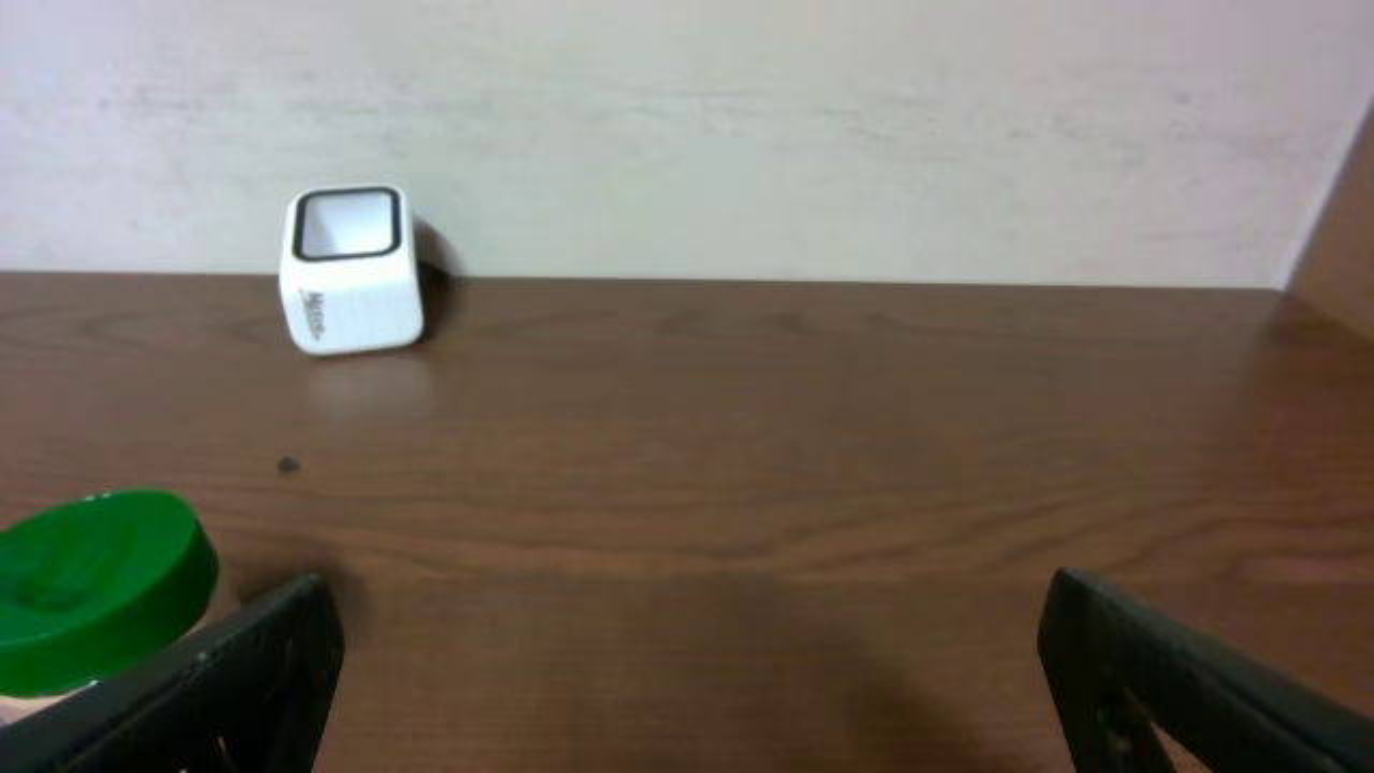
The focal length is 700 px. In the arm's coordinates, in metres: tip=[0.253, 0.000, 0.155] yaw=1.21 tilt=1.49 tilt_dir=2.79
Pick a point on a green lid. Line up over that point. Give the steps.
Green lid: pixel (108, 561)
Spot straight below the gripper: below the image
Offset right in the image ≈ -0.176 m
Offset up in the image ≈ 0.089 m
Image right, in the arm's axes = (cos(yaw), sin(yaw)) = (cos(1.21), sin(1.21)) = (0.353, 0.936)
Image up, in the arm's axes = (-sin(yaw), cos(yaw)) = (-0.936, 0.353)
Move = offset right × image right + offset up × image up = -0.176 × (0.353, 0.936) + 0.089 × (-0.936, 0.353) = (-0.145, -0.133) m
Goal = tip + move = (0.253, 0.000) + (-0.145, -0.133) = (0.108, -0.133) m
Length of the move = √((-0.145)² + (-0.133)²) = 0.197 m
Lined up already (within 0.02 m)? 0.197 ≥ 0.02, so no
